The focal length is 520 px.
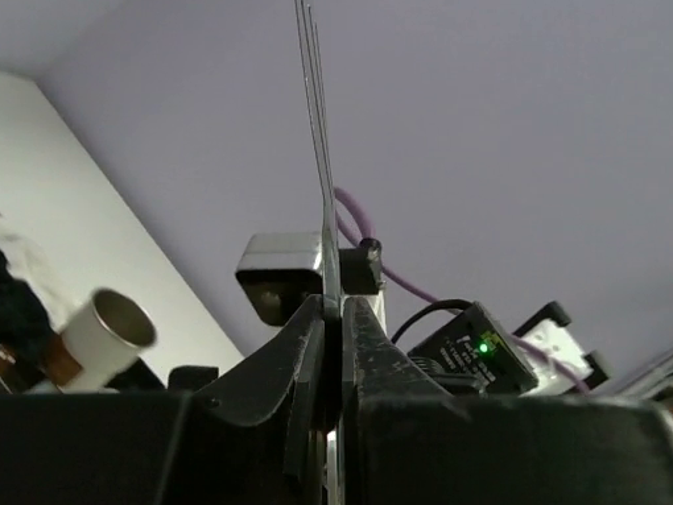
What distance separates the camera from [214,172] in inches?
34.71

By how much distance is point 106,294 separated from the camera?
1.705 feet

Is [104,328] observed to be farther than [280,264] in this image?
Yes

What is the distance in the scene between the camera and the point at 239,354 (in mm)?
900

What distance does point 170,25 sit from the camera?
85.7 centimetres

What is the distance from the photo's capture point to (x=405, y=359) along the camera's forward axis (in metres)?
0.09

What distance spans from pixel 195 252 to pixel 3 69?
0.41 metres

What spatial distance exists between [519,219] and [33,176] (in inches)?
28.22

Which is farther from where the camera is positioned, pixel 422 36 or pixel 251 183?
pixel 251 183

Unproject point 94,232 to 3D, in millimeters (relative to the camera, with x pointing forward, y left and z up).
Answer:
(741, 343, 28)

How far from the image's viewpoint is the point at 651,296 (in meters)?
0.83

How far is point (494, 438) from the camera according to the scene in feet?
0.10

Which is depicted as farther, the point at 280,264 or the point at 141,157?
the point at 141,157

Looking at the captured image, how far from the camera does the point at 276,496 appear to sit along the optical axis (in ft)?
0.20

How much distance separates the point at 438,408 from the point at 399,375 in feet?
0.18

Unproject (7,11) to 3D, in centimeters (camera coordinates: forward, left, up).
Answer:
(71.8, 45.3, 33.2)

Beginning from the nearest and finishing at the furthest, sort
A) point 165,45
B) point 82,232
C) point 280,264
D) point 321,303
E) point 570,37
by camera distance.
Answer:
point 321,303 → point 280,264 → point 82,232 → point 570,37 → point 165,45

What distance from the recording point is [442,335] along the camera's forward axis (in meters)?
0.29

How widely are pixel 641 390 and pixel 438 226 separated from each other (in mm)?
437

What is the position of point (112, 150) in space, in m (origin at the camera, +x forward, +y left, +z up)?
(0.890, 0.381, 0.173)

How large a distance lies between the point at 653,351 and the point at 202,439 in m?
0.97

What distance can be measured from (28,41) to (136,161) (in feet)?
0.76

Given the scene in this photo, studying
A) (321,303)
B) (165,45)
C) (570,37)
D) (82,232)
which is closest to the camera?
(321,303)
